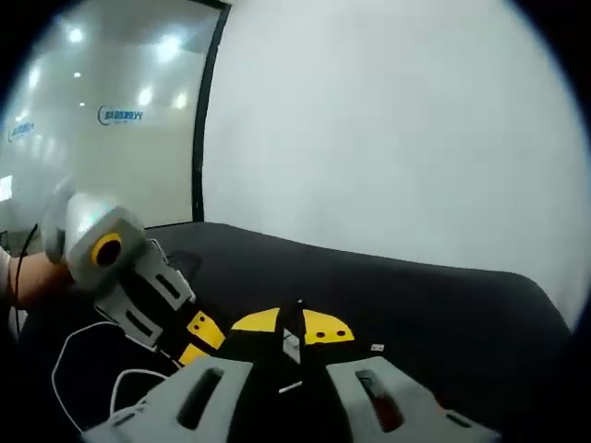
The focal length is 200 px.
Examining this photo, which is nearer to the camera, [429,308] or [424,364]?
[424,364]

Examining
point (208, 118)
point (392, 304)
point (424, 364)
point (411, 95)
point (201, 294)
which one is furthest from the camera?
point (208, 118)

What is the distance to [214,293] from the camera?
245 millimetres

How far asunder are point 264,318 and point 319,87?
534 mm

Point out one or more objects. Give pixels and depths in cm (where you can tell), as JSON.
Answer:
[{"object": "white wall", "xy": [397, 130], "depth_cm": 33.3}, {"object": "blue logo", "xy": [120, 115]}]

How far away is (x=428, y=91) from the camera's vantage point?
269mm

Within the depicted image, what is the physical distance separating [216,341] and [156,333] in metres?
0.052

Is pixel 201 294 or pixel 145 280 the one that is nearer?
pixel 145 280

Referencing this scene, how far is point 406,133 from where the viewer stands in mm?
322

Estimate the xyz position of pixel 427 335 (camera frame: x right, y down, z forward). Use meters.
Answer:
(0.136, 0.118, 0.140)

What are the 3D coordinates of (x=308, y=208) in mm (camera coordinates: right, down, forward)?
(34, -34, 488)

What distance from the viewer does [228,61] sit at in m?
0.656

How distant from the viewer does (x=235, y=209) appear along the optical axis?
68.2 cm

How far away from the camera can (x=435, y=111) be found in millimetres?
272

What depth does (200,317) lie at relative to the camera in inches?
5.24

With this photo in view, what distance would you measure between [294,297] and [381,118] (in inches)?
15.37

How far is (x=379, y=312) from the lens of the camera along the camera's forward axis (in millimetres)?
198

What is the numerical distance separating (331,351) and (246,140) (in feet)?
2.178
